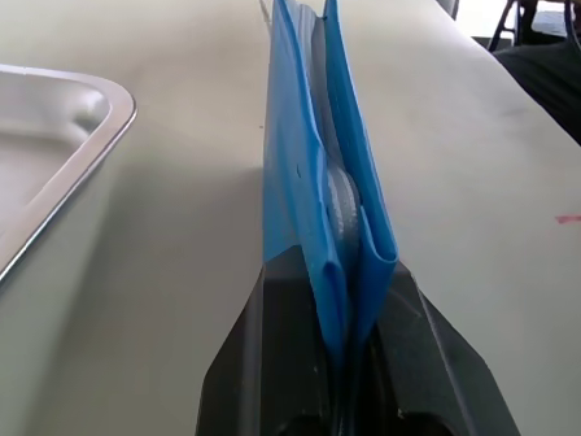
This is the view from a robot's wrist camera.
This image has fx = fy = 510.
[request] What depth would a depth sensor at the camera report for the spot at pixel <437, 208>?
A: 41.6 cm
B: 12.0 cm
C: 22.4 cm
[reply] C
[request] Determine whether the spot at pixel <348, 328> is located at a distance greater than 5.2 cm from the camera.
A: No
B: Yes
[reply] B
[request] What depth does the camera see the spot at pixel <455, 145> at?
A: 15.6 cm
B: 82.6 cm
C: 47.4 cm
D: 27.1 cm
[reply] D
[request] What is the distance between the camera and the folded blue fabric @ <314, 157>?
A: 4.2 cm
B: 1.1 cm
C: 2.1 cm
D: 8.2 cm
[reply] D
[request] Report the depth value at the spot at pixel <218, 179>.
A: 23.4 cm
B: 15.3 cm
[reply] A
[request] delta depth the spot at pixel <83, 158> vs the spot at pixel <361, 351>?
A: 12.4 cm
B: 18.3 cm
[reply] A
